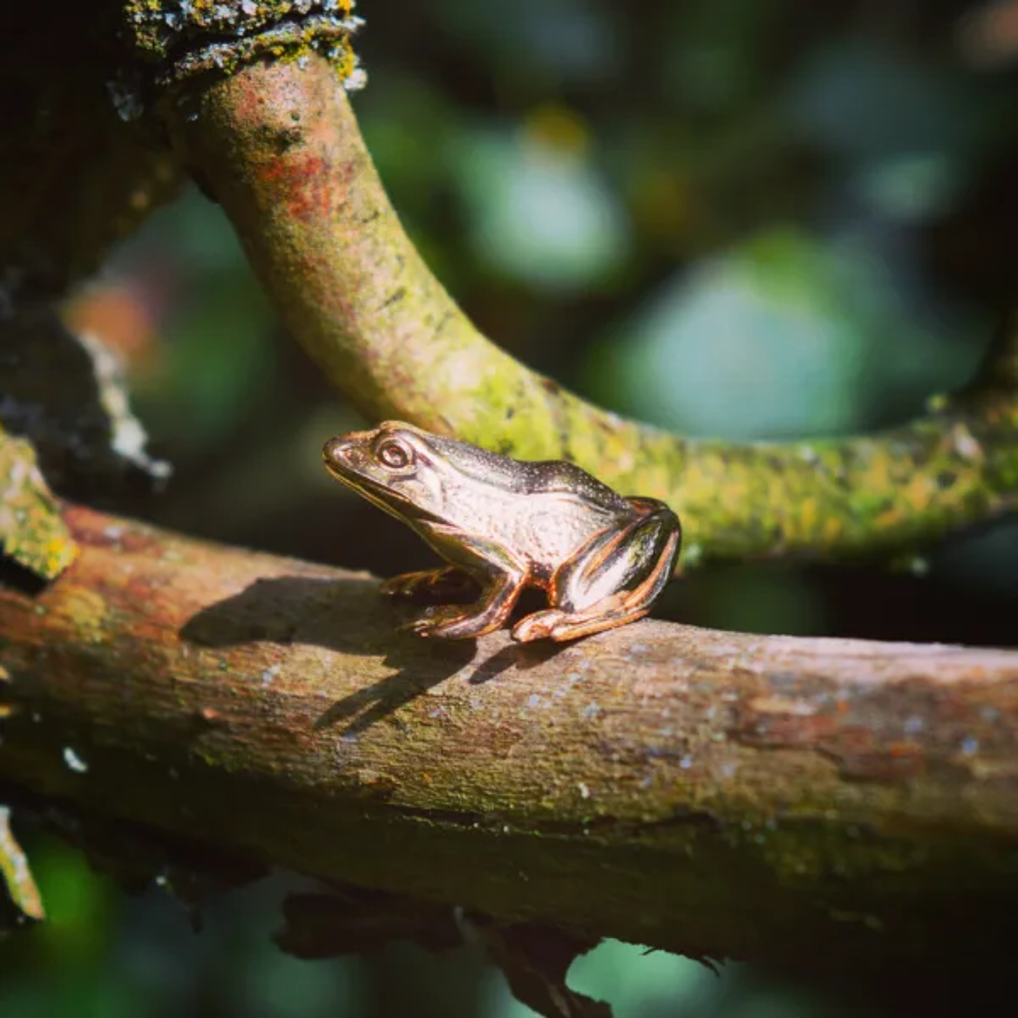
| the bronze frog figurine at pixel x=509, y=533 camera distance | 14.5 cm. |
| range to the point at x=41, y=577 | 16.5 cm. |
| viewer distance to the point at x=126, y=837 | 16.8 cm. |
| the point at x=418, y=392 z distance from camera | 15.7 cm. |
